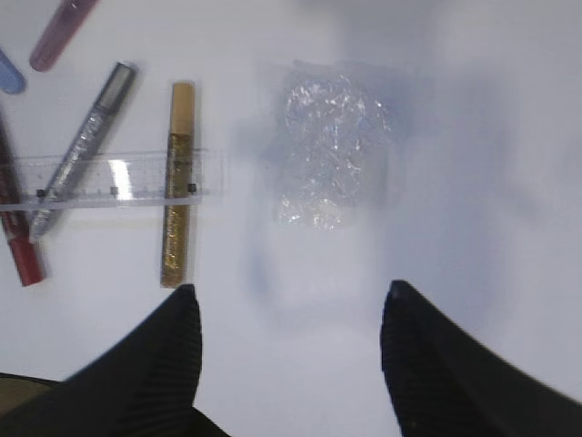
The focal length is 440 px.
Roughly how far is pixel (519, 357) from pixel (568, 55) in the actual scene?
175 mm
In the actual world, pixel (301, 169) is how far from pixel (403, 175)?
62 mm
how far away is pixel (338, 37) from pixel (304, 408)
231 mm
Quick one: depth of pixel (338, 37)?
274 mm
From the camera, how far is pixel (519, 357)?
263 mm
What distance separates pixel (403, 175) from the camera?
269 mm
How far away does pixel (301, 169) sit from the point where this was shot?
278 mm
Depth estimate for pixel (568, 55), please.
255 mm
